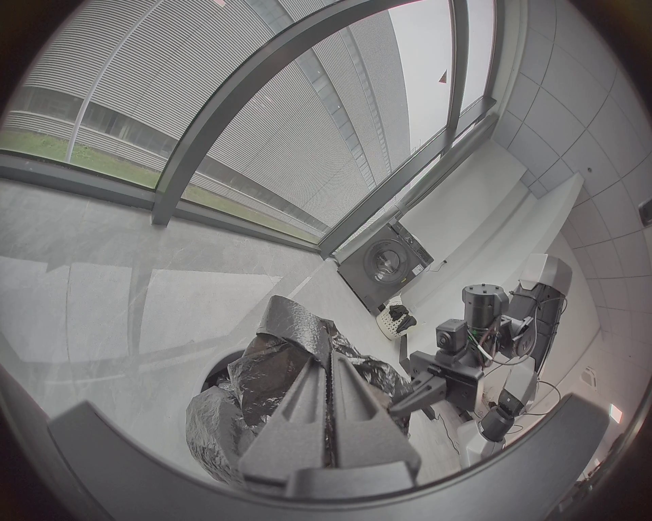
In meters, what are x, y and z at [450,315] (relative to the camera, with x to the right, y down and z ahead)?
(1.285, 0.555, 1.557)

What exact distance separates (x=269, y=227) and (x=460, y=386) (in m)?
1.255

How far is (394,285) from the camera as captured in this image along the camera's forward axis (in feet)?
5.467

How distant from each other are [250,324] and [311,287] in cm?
63.6

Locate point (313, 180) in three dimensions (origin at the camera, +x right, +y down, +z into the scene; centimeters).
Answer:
(-8.6, -53.4, 108.7)

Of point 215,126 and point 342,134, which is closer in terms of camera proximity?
point 215,126

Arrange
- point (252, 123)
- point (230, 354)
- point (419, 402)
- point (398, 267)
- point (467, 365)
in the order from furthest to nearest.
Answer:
point (398, 267) → point (252, 123) → point (230, 354) → point (467, 365) → point (419, 402)

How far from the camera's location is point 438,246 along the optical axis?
6.232 feet

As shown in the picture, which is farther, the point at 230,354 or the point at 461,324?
the point at 230,354

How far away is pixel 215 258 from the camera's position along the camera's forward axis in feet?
2.188

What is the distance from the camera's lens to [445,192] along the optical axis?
1.840 meters

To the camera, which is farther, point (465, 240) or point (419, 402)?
point (465, 240)

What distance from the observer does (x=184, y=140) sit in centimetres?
42.9

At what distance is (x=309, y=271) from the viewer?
1.348 m

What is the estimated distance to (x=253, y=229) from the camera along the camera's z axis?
0.999 meters

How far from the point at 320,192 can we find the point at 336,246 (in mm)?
681

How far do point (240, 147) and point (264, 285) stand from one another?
64.0cm

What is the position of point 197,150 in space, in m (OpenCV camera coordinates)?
(-0.420, -0.364, 0.429)

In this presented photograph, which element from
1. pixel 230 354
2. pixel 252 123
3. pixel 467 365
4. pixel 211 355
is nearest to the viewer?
pixel 467 365

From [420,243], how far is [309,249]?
1085 mm

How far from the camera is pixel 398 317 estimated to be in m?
1.536

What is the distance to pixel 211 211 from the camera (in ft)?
2.530
